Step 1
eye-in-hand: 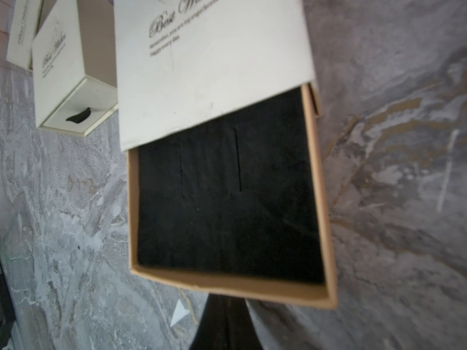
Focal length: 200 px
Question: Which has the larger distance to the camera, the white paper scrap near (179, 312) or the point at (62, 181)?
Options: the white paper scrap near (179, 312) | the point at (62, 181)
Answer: the point at (62, 181)

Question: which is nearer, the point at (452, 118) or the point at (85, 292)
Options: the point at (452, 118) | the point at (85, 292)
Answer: the point at (452, 118)

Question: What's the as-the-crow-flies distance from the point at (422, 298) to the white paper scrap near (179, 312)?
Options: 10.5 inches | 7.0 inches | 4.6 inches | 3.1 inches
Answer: 4.6 inches

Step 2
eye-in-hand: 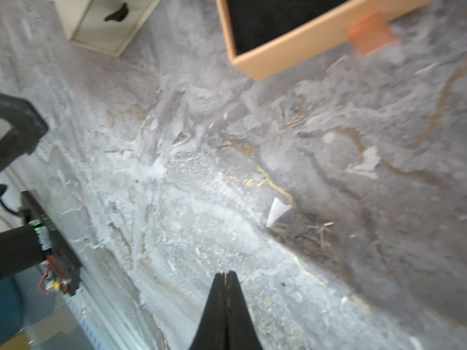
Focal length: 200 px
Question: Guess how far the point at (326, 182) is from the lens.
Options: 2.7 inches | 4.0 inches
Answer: 4.0 inches

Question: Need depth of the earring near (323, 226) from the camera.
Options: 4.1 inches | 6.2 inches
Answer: 4.1 inches

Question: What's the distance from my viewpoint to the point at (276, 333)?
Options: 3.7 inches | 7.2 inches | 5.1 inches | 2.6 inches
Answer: 5.1 inches

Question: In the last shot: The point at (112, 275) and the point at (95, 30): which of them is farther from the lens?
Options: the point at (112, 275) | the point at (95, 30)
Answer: the point at (112, 275)

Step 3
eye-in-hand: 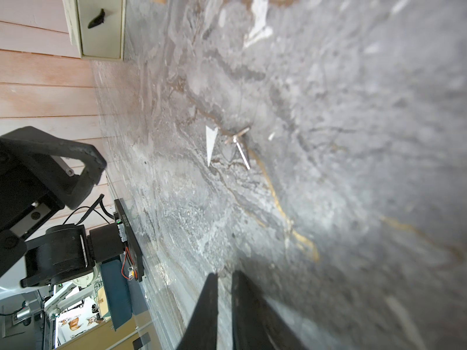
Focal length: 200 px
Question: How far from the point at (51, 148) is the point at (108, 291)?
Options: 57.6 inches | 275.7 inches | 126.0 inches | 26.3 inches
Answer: 26.3 inches

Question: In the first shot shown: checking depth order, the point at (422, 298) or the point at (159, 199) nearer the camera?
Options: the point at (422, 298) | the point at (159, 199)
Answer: the point at (422, 298)

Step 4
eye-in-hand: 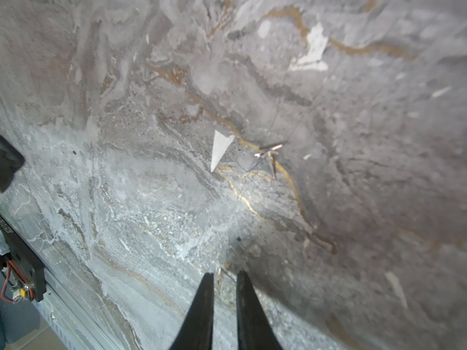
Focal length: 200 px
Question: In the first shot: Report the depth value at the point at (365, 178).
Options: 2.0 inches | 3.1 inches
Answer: 3.1 inches

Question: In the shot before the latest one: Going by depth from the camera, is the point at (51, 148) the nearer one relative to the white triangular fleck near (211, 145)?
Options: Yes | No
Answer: No

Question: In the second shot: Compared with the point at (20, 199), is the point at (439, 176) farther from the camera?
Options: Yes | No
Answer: No

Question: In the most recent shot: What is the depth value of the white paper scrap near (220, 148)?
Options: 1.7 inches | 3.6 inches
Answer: 3.6 inches

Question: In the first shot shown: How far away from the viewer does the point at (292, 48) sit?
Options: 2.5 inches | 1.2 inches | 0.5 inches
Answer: 2.5 inches

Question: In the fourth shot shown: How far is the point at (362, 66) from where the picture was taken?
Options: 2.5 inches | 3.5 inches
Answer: 2.5 inches

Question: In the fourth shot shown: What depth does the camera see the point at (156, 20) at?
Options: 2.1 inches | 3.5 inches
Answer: 3.5 inches

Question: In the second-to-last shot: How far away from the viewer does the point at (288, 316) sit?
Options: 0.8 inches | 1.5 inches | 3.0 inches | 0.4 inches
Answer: 3.0 inches

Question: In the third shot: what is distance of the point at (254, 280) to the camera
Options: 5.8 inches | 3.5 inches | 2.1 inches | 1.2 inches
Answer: 3.5 inches

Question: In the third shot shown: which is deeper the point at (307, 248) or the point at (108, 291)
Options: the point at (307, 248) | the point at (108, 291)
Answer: the point at (108, 291)

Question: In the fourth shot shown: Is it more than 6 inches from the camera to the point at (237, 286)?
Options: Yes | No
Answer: No

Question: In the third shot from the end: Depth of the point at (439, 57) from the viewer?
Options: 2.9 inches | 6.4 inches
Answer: 2.9 inches

